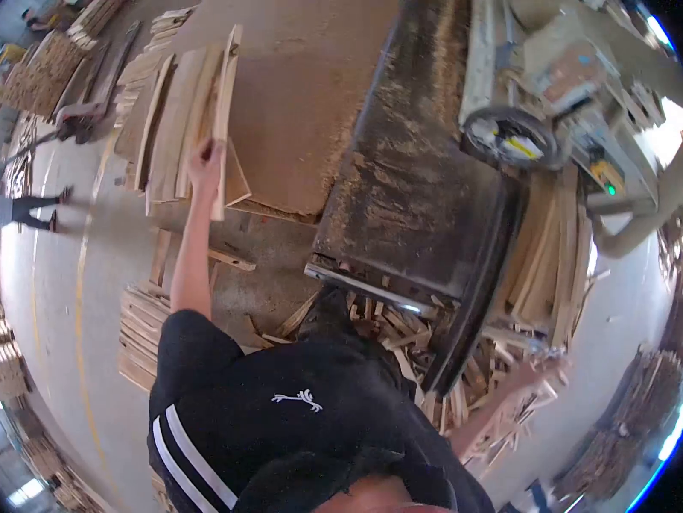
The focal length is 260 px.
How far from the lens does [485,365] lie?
94.0 cm

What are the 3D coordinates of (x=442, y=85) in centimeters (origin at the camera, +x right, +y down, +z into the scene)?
(29.0, -46.7, 57.6)

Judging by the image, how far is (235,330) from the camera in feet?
4.509

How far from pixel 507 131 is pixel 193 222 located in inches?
25.29

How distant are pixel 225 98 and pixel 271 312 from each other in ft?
4.096

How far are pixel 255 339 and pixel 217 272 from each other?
1.604 ft

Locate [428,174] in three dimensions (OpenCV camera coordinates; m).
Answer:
(0.215, -0.199, 0.597)

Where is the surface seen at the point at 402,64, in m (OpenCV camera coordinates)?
(0.181, -0.524, 0.569)

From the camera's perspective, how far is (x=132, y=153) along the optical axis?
582mm

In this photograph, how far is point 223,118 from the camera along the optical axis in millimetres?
451

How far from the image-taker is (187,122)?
505 millimetres

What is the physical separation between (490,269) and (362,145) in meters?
0.434

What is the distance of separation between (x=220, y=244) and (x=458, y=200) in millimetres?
1251

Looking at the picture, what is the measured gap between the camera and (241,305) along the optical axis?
1444mm

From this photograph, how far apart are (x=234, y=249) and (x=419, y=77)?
1.261 m

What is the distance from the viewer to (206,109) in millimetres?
527

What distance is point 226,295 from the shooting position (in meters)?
1.455

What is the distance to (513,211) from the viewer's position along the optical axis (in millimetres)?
560
